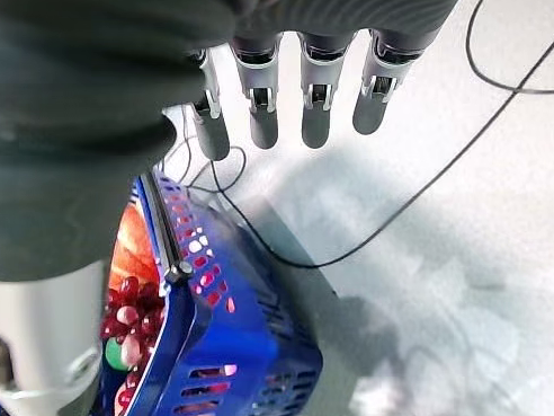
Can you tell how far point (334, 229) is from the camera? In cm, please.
65.1cm.
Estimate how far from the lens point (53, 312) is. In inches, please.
2.8in.
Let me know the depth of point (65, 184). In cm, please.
5.9cm.
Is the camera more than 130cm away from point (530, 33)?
No.
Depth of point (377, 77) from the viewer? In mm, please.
137mm.
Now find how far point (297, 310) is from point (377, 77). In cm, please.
54.6cm.
